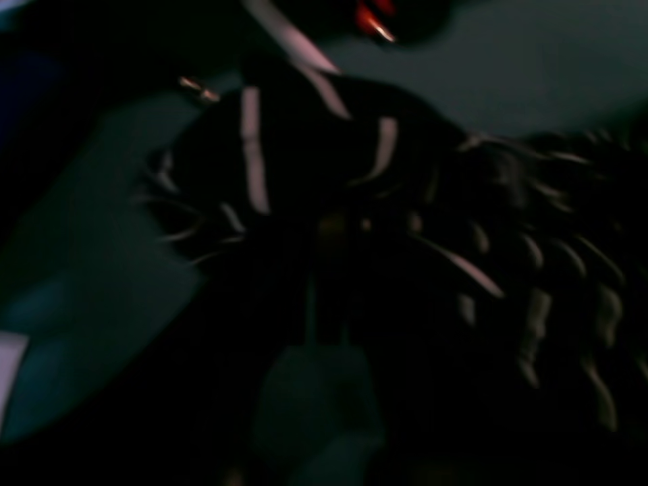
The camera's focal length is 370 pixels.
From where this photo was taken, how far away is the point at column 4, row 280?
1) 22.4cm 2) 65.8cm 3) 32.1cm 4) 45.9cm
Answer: 1)
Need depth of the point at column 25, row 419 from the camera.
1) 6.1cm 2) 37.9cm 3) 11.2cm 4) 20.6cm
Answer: 4)
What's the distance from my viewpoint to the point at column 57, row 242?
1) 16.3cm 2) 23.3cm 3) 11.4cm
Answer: 2)
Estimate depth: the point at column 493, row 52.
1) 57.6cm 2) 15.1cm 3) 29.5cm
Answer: 3)
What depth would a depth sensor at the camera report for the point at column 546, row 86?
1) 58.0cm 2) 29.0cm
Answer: 2)
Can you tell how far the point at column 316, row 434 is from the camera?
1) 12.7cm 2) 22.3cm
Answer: 2)
